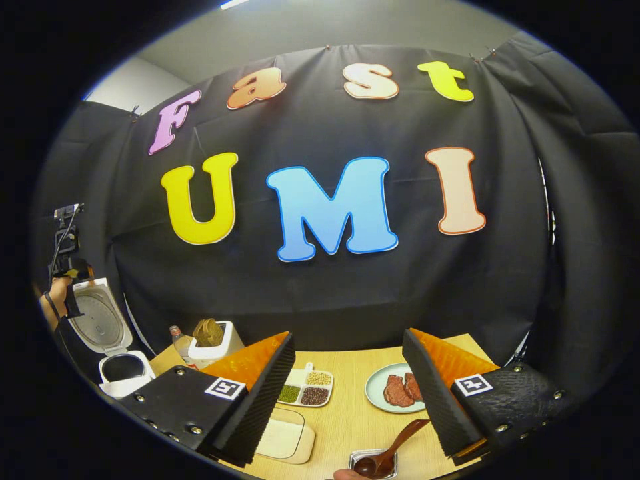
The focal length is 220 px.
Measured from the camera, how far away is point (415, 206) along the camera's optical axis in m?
0.565

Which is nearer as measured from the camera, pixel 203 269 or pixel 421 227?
pixel 421 227

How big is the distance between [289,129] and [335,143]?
0.161 metres

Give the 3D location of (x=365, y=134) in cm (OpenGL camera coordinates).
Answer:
(12.5, 36.4, -56.6)

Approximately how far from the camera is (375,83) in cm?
54.3

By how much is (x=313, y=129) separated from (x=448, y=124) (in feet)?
1.459

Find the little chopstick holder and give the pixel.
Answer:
(355, 460)

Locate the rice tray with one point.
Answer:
(284, 436)

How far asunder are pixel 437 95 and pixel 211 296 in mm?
1142

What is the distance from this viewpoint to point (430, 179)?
0.549 meters

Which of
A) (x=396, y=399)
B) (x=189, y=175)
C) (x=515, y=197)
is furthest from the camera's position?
(x=189, y=175)

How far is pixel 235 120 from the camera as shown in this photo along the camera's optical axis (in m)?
0.603

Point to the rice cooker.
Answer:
[113,347]

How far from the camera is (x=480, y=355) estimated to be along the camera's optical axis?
0.403 m

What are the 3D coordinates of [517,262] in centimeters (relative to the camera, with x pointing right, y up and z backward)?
(66.4, -8.4, -49.3)

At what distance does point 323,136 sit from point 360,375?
31.28 inches

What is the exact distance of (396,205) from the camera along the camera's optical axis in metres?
0.573

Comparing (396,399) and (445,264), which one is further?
(445,264)

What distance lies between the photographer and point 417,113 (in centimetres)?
53.2

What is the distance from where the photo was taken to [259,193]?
620 mm
